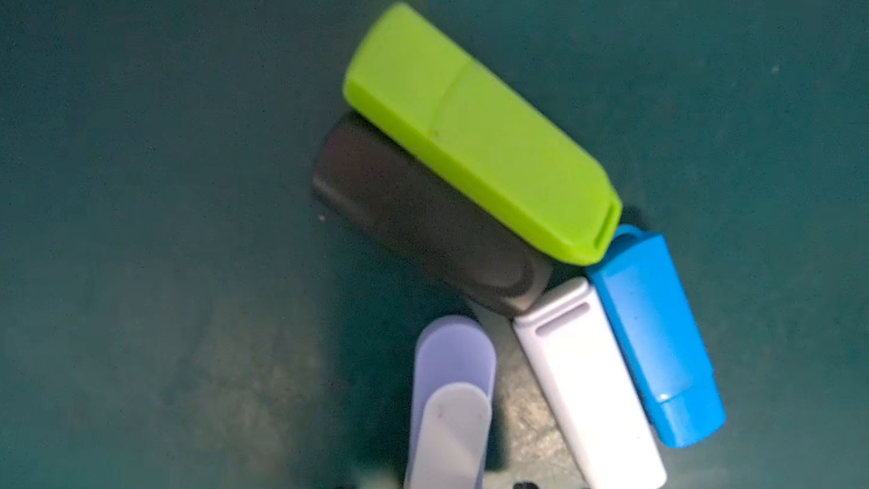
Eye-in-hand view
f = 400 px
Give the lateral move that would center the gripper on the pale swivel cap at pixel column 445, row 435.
right by 1 mm

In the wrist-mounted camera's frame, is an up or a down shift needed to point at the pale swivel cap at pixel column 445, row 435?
up

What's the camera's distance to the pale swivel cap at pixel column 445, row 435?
around 86 mm

